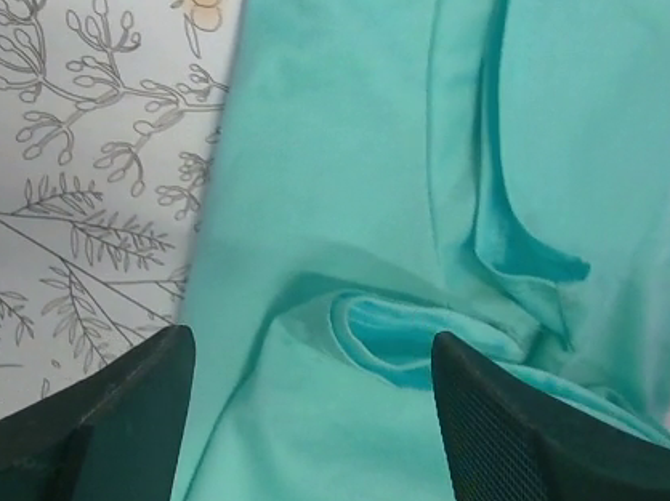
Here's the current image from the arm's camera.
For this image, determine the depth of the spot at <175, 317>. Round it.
Approximately 8 inches
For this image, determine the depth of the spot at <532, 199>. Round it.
Approximately 10 inches
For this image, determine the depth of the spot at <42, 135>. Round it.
Approximately 7 inches
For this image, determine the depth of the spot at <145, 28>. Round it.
Approximately 8 inches
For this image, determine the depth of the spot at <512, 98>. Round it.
Approximately 9 inches
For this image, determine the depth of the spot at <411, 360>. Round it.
Approximately 9 inches
